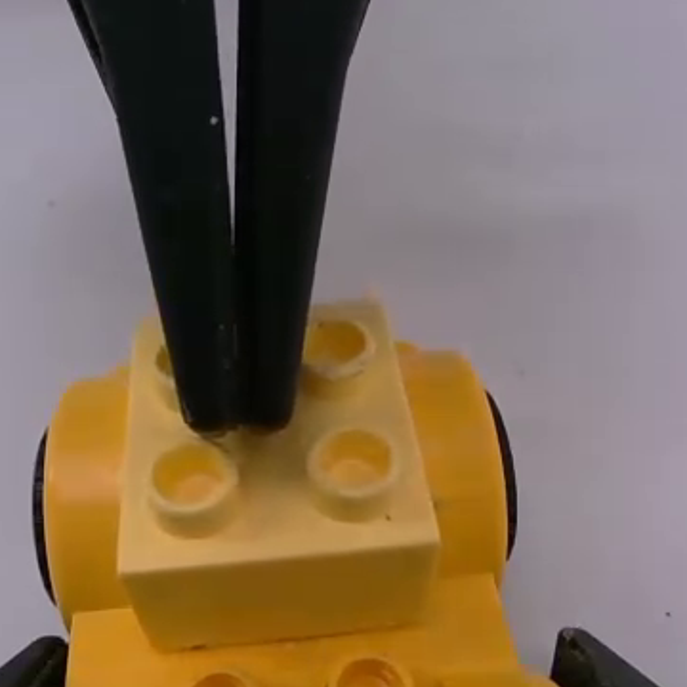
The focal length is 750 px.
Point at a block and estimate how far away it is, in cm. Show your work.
Pixel: (296, 531)
Edge pixels: (122, 489), (421, 461)
Apparent span = √((421 - 122)² + (489 - 461)²) = 300 px
Physical span ≈ 3.0 cm
Distance = focal length · physical span / apparent span = 750 · 3.0 / 300 = 7.5 cm
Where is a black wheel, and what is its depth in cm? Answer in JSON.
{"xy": [39, 474], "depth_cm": 9.0}
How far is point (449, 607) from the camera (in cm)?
8.3
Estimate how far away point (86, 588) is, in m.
0.085
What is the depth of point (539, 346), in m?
0.143
